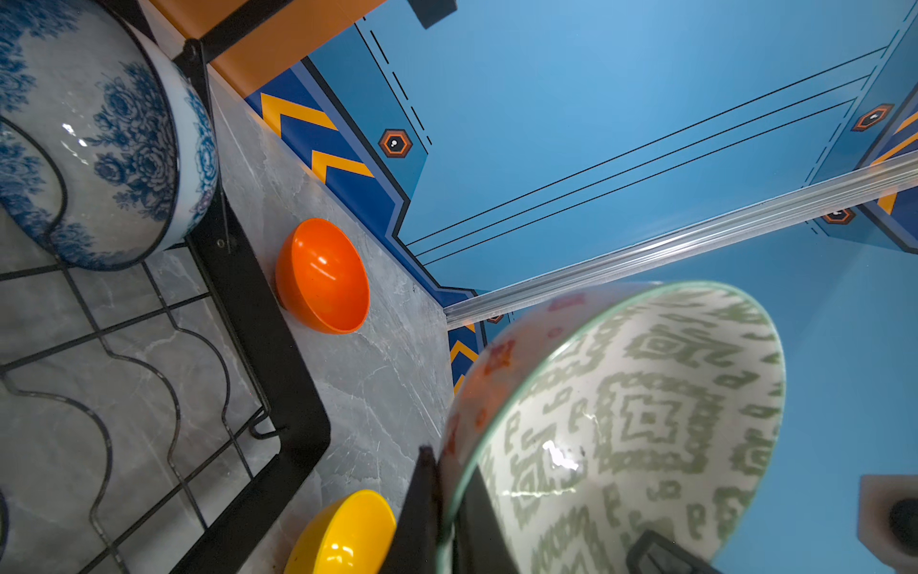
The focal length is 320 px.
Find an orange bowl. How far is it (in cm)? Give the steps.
Location: (320, 276)
Edge pixels: (284, 244), (367, 315)
Size in the image = sqrt((367 - 284)**2 + (315 - 244)**2) = 109 px
True size ~ 11.3 cm
Depth = focal length * true size / size in the image = 320 * 11.3 / 109 = 33.2 cm
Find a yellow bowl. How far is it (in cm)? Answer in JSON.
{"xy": [345, 539], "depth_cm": 27.6}
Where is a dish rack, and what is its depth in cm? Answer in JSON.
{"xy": [240, 293], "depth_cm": 23.2}
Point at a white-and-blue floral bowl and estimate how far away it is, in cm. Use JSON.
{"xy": [100, 100], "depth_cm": 18.2}
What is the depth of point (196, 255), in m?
0.23
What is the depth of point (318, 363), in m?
0.35
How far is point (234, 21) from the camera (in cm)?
17.9
